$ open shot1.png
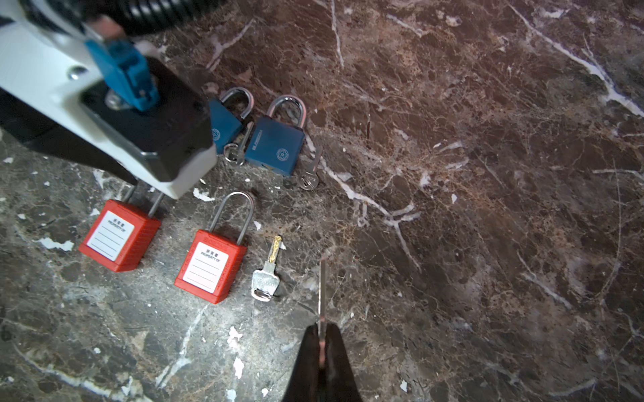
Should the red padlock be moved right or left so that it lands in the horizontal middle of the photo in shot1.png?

right

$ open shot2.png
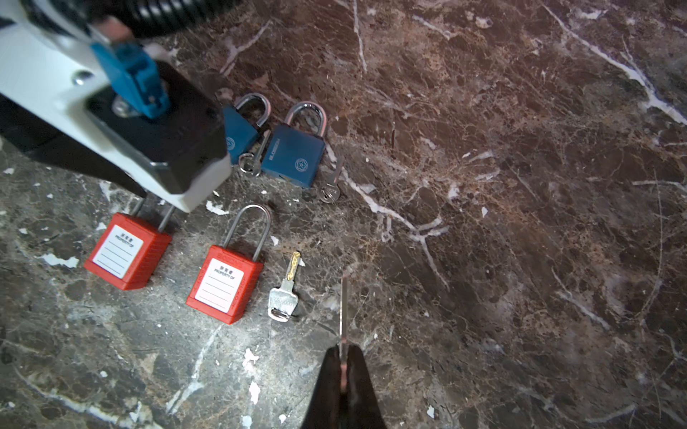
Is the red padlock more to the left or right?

left

